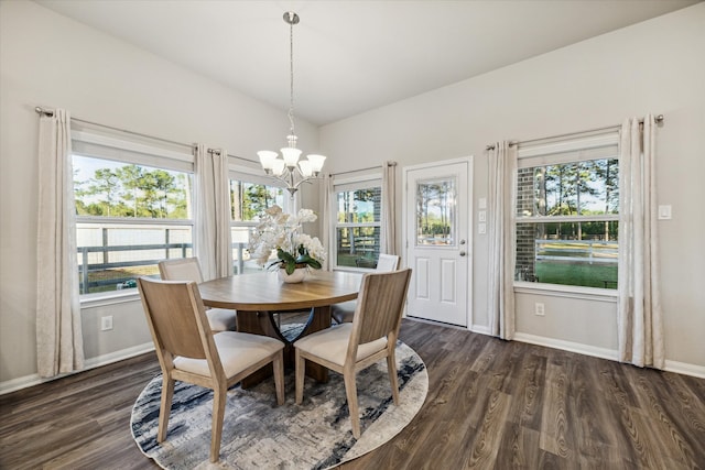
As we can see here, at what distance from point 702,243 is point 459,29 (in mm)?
2599

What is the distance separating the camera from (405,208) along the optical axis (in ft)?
12.6

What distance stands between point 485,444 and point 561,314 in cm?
189

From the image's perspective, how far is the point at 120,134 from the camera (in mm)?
2643

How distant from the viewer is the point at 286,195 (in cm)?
438

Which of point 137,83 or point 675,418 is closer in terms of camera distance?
point 675,418

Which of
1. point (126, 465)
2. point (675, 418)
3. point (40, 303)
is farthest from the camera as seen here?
point (40, 303)

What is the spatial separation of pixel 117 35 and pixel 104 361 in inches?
114

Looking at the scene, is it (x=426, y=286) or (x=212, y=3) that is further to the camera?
(x=426, y=286)

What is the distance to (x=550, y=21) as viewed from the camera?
95.0 inches

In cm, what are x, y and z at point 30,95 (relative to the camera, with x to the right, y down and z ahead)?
(-244, -106, 219)

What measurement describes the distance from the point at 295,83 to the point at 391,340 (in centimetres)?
304

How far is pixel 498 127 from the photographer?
3145mm

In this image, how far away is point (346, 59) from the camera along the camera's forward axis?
9.70ft

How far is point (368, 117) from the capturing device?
4.17 metres

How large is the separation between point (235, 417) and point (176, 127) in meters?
2.81

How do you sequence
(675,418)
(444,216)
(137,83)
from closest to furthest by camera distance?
(675,418) < (137,83) < (444,216)

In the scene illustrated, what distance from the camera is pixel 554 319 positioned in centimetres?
286

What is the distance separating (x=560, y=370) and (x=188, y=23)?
4.23 meters

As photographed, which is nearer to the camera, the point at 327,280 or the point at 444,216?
the point at 327,280

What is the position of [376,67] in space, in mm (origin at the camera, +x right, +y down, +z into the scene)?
(254, -1794, 3090)

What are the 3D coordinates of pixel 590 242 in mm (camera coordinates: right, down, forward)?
(2300, 74, 2781)

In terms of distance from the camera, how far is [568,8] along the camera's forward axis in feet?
7.43
